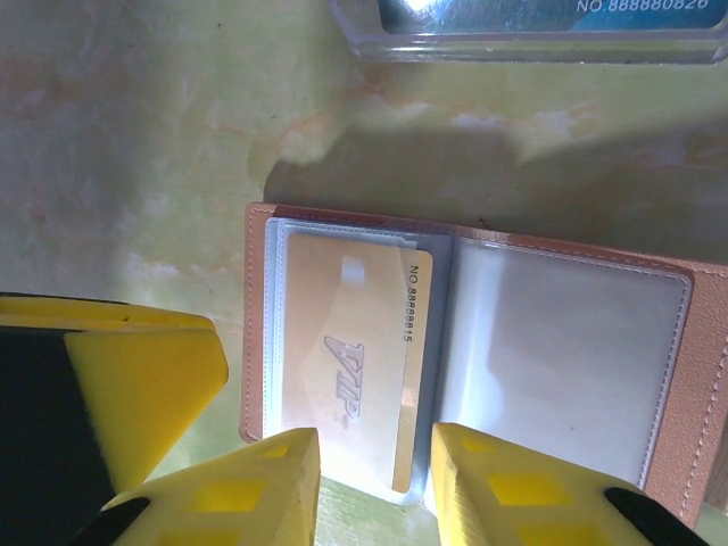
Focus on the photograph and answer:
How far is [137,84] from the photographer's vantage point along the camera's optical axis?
0.196 meters

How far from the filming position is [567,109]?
0.412 ft

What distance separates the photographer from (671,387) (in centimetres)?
11.0

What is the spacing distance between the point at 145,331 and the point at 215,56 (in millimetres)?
126

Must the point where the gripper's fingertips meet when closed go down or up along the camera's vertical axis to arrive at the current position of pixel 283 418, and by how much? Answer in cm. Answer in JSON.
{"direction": "down", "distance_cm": 2.1}

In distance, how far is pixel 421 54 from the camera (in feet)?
0.461

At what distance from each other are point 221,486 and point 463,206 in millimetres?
106

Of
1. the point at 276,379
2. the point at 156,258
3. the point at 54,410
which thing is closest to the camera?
the point at 54,410

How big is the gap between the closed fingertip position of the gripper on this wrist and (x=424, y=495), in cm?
7.4

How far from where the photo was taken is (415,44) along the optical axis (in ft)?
0.462

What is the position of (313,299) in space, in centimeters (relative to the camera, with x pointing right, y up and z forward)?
(-1.9, -0.9, 15.7)

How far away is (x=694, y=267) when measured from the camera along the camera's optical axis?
10.7cm

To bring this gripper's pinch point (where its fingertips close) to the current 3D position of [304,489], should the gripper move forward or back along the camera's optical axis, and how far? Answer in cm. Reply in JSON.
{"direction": "back", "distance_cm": 1.7}

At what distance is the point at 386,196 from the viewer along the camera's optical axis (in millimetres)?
154

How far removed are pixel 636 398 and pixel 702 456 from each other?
19mm

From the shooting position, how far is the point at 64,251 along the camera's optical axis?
24.0 cm

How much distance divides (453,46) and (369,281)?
0.078 meters

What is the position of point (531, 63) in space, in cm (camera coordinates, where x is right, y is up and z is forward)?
(4.8, 6.1, 12.7)

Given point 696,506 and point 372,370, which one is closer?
point 696,506

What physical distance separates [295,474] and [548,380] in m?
0.084

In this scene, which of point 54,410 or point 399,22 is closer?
point 54,410

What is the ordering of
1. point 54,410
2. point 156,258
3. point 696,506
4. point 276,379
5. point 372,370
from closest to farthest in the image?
point 54,410
point 696,506
point 372,370
point 276,379
point 156,258

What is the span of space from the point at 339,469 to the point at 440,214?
100 millimetres

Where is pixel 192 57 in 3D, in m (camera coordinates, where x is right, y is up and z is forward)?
(-0.072, 0.089, 0.180)

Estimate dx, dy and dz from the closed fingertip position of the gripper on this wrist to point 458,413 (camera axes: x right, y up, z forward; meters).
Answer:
(0.027, -0.008, 0.047)

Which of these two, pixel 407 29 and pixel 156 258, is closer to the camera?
pixel 407 29

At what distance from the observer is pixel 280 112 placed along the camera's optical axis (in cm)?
16.7
